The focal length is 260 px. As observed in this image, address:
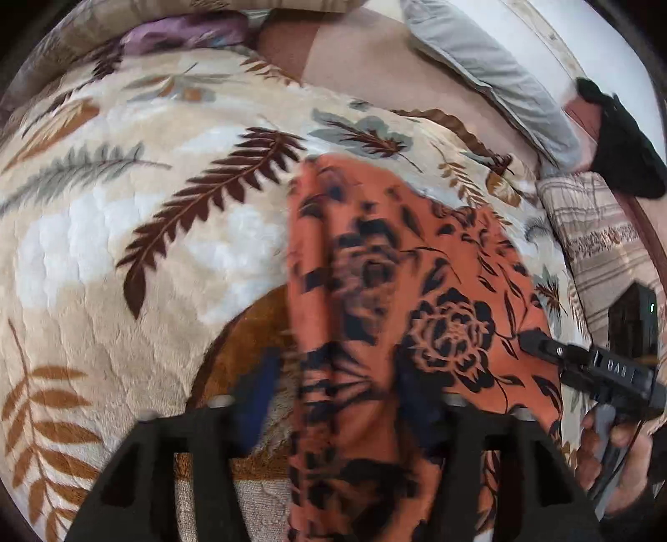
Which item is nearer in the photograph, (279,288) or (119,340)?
(119,340)

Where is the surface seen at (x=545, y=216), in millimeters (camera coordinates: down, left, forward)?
(-178, -545, 470)

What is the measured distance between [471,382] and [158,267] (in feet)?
0.622

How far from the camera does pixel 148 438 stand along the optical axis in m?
0.054

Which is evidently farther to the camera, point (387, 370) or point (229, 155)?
point (229, 155)

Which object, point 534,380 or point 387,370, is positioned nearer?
point 387,370

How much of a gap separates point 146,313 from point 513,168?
64.8cm

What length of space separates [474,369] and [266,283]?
0.434ft

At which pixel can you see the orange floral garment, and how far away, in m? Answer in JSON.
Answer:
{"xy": [417, 292], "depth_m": 0.125}

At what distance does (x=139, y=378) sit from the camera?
95 mm

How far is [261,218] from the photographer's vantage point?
16.8 cm

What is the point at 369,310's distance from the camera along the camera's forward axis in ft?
0.351

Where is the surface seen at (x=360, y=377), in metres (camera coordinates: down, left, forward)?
(0.035, -0.011, 0.092)

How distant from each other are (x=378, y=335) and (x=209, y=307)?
3.55 inches

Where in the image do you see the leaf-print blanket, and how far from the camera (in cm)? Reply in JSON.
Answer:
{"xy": [124, 249], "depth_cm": 11.8}

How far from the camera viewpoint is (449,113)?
0.376m

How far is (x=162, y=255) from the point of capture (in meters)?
0.129

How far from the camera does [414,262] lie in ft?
0.430

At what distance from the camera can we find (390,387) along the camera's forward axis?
94 mm
